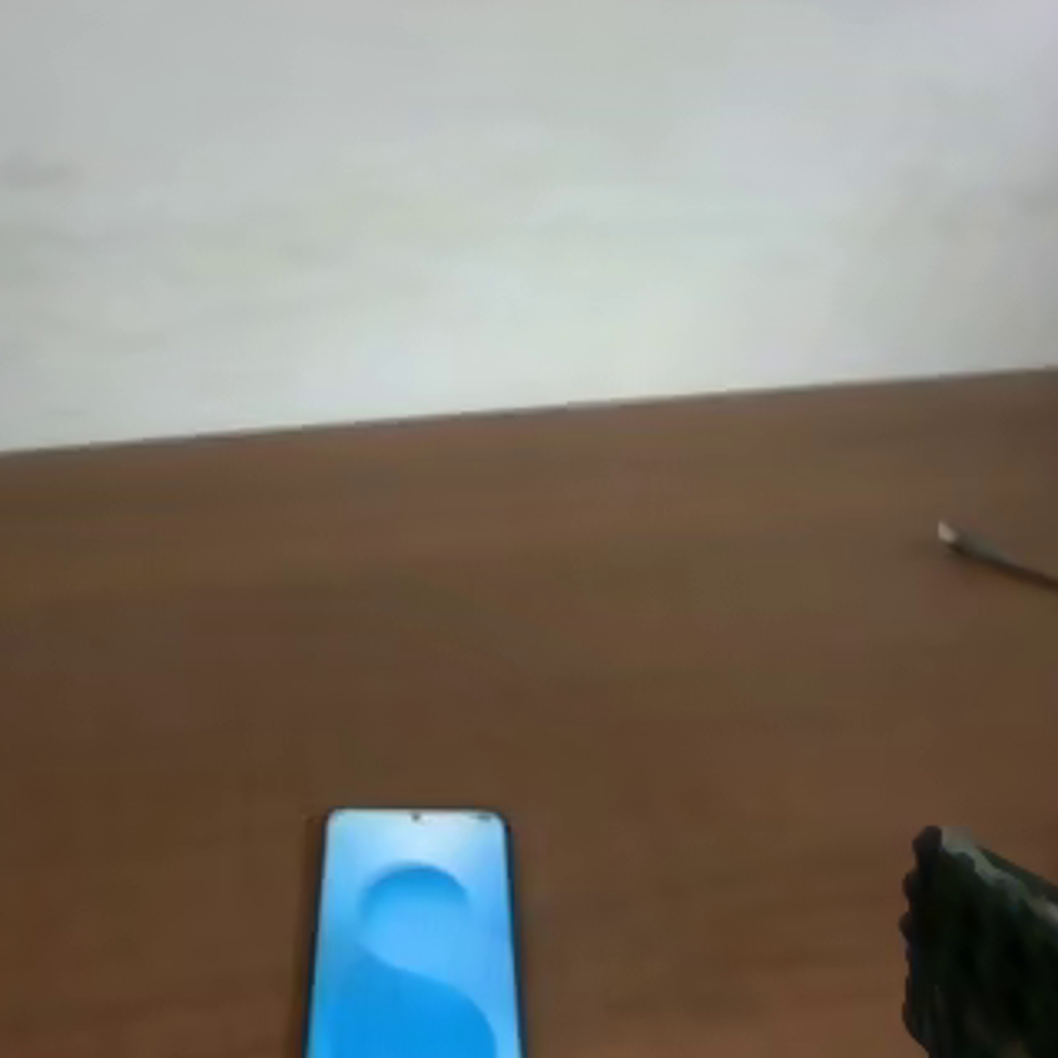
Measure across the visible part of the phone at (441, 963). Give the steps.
Real size ~ 7.2 cm
Endpoints: (313, 963), (515, 963)
Size in pixels = 515 - 313 = 202 px
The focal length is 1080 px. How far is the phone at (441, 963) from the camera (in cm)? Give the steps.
Depth = focal length * real size / size in pixels = 1080 * 7.2 / 202 = 38.5 cm
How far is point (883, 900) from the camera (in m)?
0.422
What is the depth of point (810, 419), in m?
0.731
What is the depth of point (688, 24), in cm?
59.7
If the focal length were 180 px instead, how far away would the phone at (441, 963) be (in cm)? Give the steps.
Depth = focal length * real size / size in pixels = 180 * 7.2 / 202 = 6.4 cm
